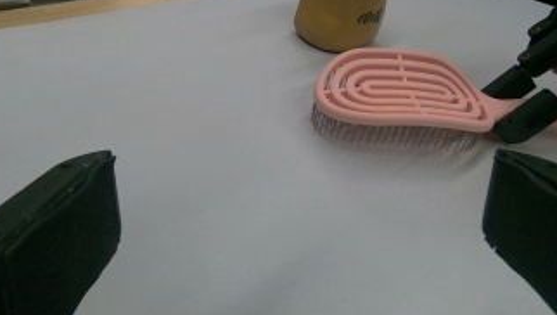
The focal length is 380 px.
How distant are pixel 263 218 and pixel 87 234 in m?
0.128

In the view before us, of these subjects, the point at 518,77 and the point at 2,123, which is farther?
the point at 518,77

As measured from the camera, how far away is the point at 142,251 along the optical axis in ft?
0.566

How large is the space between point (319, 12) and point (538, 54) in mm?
166

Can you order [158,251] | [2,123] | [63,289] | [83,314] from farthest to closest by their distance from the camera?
[2,123] > [158,251] > [83,314] > [63,289]

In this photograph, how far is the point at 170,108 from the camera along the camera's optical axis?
255 mm

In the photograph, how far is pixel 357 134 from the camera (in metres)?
0.249

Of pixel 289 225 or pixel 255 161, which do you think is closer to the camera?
pixel 289 225

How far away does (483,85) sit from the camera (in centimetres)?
33.2

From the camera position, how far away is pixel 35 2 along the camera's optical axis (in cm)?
169.2

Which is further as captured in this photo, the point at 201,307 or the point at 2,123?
the point at 2,123

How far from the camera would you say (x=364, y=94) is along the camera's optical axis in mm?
242

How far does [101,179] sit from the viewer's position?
0.077 metres

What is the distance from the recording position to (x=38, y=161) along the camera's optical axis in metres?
0.204

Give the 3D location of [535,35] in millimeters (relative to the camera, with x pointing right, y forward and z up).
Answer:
(185, 273, 88)

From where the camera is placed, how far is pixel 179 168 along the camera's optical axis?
0.214m

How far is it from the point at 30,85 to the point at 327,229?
0.228m

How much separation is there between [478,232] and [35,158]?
0.812 ft

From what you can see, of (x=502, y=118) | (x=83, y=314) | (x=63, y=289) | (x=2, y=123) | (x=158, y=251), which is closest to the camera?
(x=63, y=289)

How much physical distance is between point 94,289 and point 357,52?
0.213 meters

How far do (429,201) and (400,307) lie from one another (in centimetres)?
7.3

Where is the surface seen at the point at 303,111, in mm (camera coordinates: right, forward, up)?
(18, 270, 33)

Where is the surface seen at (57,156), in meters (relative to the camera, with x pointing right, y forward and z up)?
(-0.126, 0.209, 0.000)
